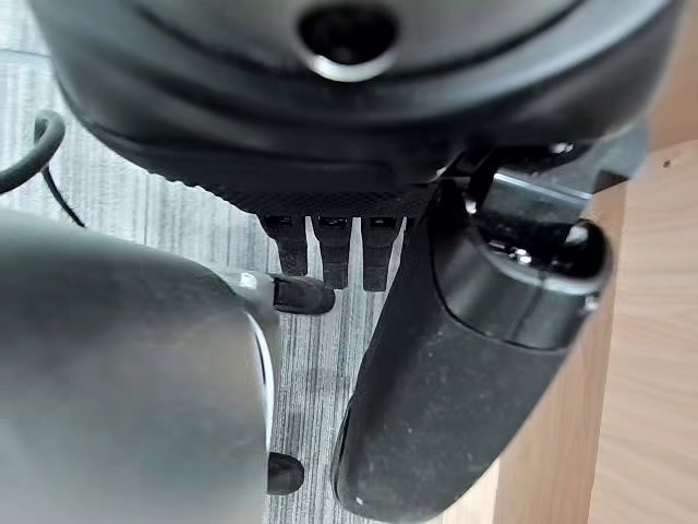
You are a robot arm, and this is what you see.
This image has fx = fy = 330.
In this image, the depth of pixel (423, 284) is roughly 0.079 m.
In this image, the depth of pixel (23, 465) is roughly 0.075 m.
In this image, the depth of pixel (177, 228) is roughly 0.540 m.
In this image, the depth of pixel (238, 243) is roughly 0.563 m.
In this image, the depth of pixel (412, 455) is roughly 0.097 m.
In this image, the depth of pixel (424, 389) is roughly 0.084 m.
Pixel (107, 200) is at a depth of 0.514 m.
